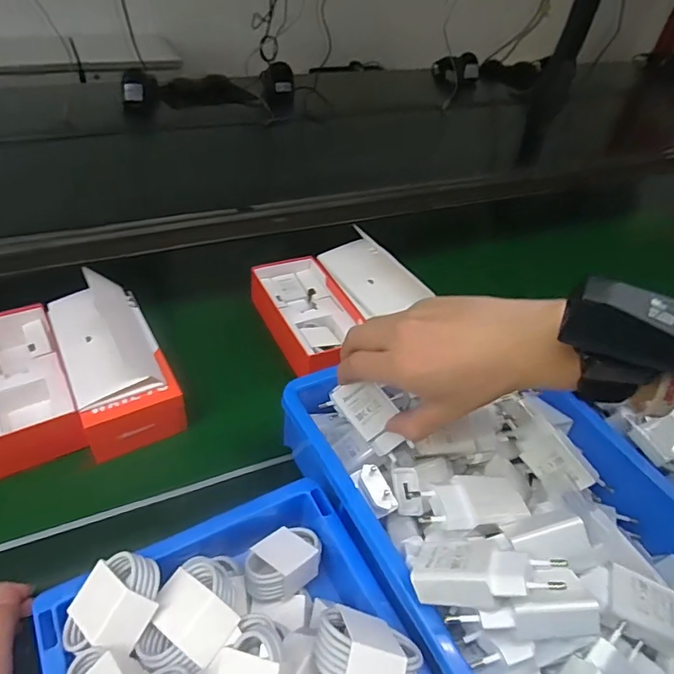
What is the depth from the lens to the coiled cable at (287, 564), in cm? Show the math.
Opposite edges: (244, 564), (319, 564)
True span across the view ~ 5.6 cm
Span in the image = 319 - 244 = 75 px
Focal length ~ 490 px
Depth = focal length * true span / span in the image = 490 * 5.6 / 75 = 36.6 cm
